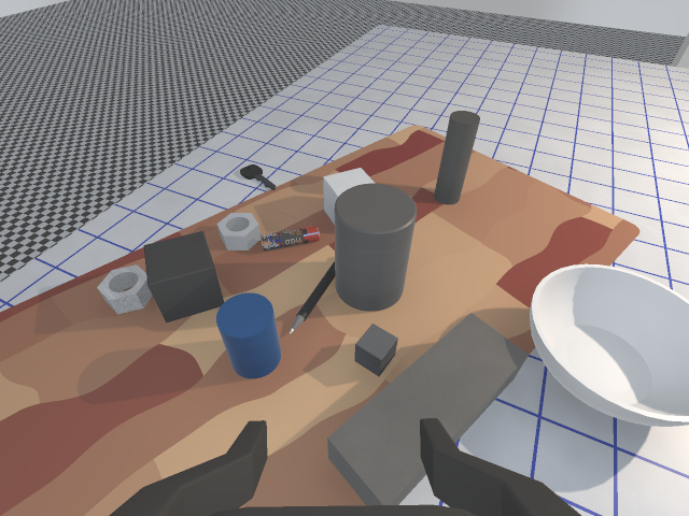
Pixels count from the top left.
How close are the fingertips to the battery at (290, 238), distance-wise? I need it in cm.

21.1

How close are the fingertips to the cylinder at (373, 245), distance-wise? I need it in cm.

12.6

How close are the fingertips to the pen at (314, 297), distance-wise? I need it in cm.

15.1

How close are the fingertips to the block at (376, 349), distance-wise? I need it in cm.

9.7

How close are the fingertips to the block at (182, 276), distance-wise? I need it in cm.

16.7

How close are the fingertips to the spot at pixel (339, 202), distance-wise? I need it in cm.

15.5

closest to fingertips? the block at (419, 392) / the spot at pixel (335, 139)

block at (419, 392)

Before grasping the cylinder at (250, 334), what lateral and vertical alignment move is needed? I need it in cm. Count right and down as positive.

[-5.5, -2.7]

